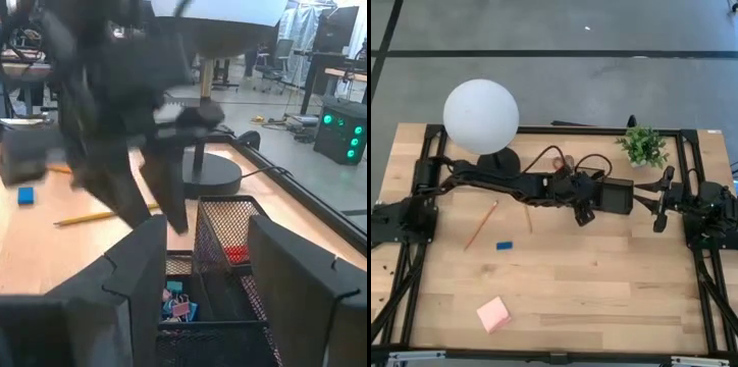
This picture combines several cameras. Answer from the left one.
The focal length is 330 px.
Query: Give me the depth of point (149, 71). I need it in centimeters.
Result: 22.1 centimeters.
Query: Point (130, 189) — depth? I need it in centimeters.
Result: 24.1 centimeters.
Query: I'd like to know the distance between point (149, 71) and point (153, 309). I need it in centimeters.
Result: 17.5 centimeters.
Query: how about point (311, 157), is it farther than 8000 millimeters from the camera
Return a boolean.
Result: False
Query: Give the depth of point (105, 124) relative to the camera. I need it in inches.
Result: 8.9 inches.
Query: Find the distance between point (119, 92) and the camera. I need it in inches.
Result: 8.8 inches.
